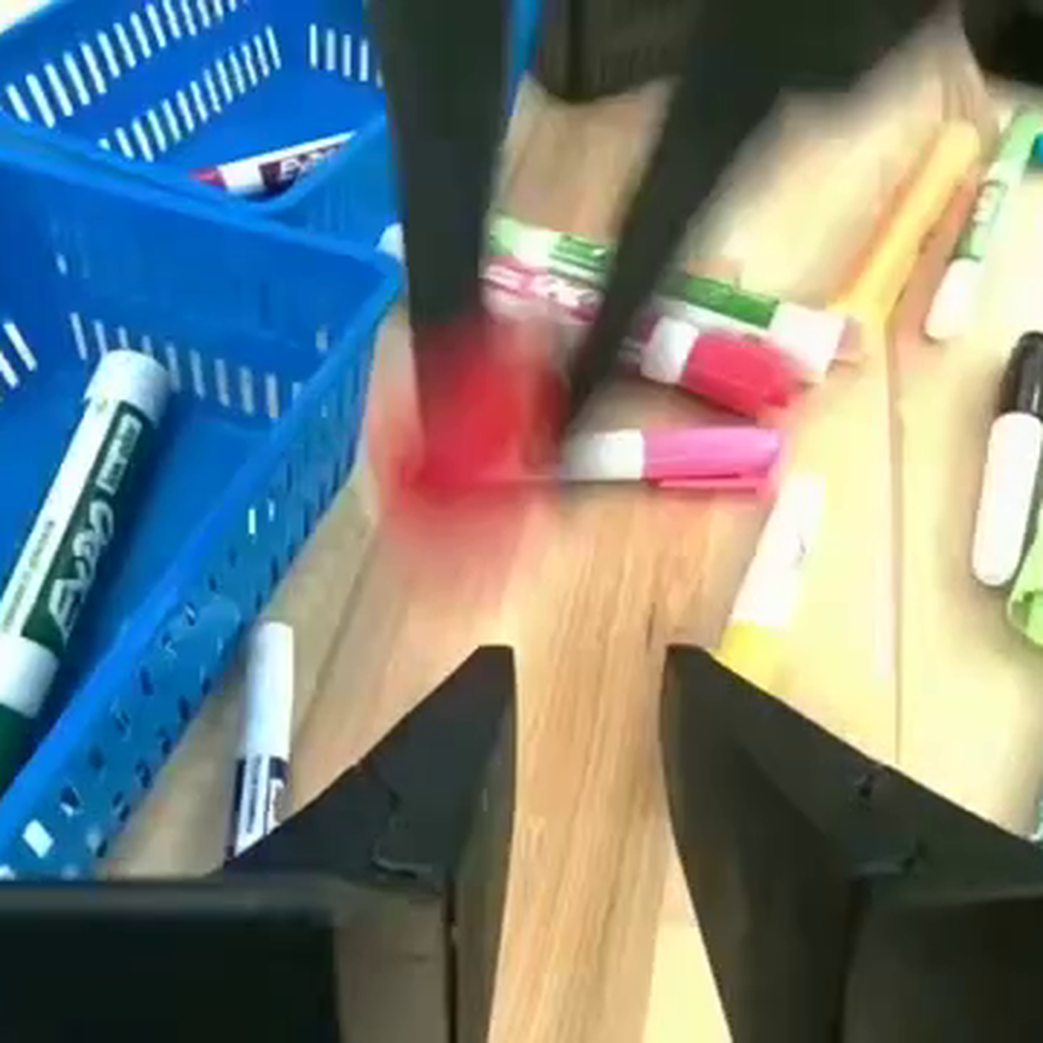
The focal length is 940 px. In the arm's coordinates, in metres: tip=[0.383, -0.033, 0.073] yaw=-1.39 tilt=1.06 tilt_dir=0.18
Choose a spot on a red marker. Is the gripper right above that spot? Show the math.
Red marker: pixel (465, 436)
Where the gripper would land: (563, 927)
Error right in the picture ≈ -0.016 m
Error up in the picture ≈ 0.029 m
Picture right, in the arm's axes = (cos(yaw), sin(yaw)) = (cos(-1.39), sin(-1.39)) = (0.180, -0.984)
Picture up, in the arm's axes = (-sin(yaw), cos(yaw)) = (0.984, 0.180)
Move = error right × picture right + error up × picture up = -0.016 × (0.180, -0.984) + 0.029 × (0.984, 0.180) = (0.026, 0.021) m
Goal = tip + move = (0.383, -0.033) + (0.026, 0.021) = (0.409, -0.012) m
Length of the move = √(0.026² + 0.021²) = 0.033 m
Lined up (within 0.02 m)? 0.033 ≥ 0.02, so no
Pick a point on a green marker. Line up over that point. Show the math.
Green marker: pixel (10, 653)
Where the gripper would land: (563, 927)
Error right in the picture ≈ -0.106 m
Error up in the picture ≈ 0.043 m
Picture right, in the arm's axes = (cos(yaw), sin(yaw)) = (cos(-1.39), sin(-1.39)) = (0.180, -0.984)
Picture up, in the arm's axes = (-sin(yaw), cos(yaw)) = (0.984, 0.180)
Move = error right × picture right + error up × picture up = -0.106 × (0.180, -0.984) + 0.043 × (0.984, 0.180) = (0.023, 0.112) m
Goal = tip + move = (0.383, -0.033) + (0.023, 0.112) = (0.406, 0.079) m
Length of the move = √(0.023² + 0.112²) = 0.114 m
Lined up already (within 0.02 m)? 0.114 ≥ 0.02, so no
